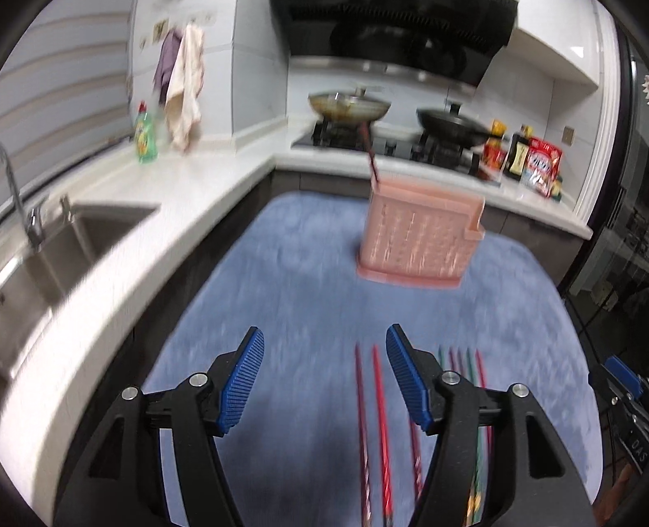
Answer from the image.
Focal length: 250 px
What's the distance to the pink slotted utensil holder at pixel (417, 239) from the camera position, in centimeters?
Close to 33.9 centimeters.
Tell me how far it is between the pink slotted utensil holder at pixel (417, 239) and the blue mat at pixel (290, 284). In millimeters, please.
194 millimeters or so.
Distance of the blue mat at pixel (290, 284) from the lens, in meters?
The depth is 0.367 meters.
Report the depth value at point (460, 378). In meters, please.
About 0.071 meters.
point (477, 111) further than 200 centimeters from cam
nope
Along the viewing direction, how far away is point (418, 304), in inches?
Approximately 14.0 inches.
